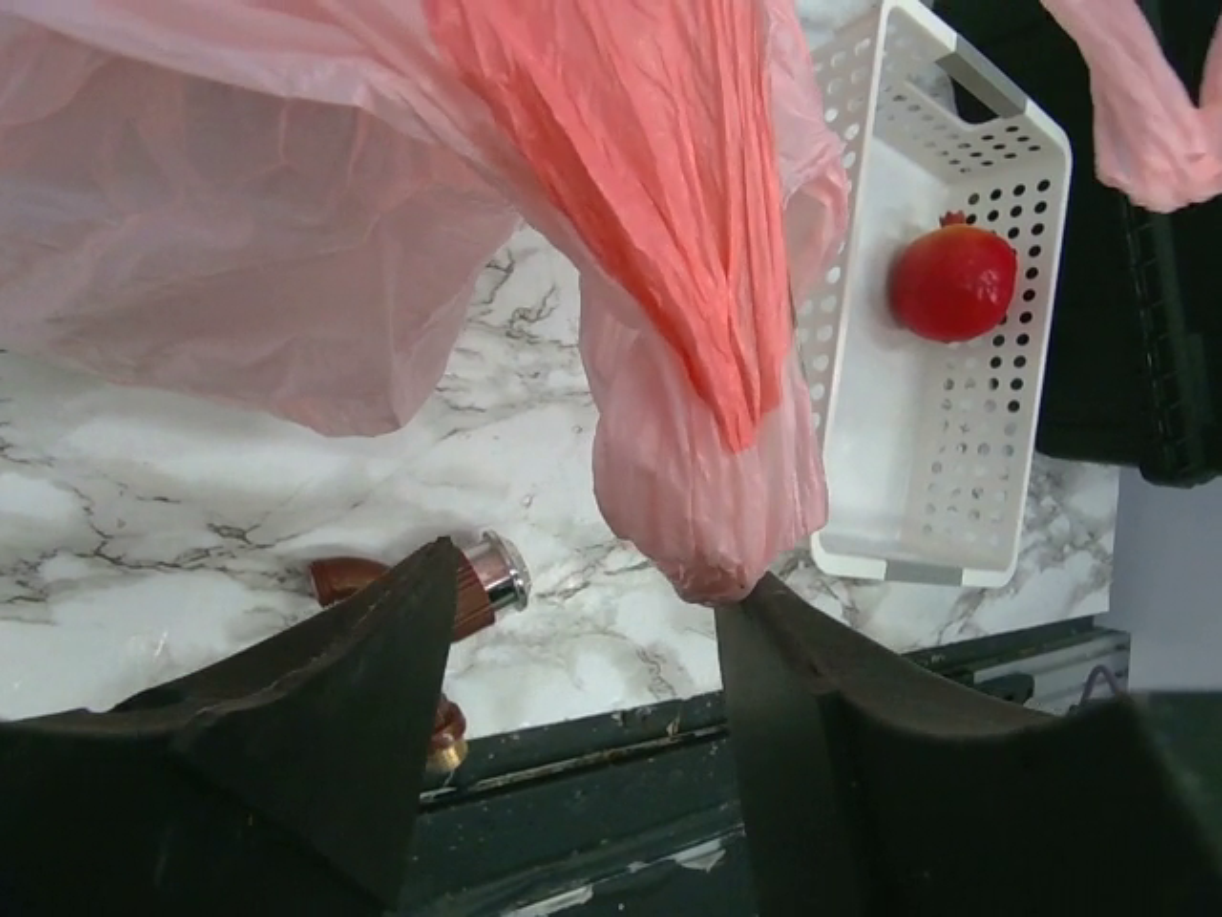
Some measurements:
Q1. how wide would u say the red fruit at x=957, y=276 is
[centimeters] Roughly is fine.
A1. about 7 centimeters

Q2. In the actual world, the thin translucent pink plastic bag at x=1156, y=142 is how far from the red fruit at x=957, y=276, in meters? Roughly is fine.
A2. about 0.27 meters

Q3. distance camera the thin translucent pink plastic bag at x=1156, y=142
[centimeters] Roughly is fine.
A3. about 20 centimeters

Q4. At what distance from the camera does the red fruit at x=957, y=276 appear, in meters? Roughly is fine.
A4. about 0.46 meters

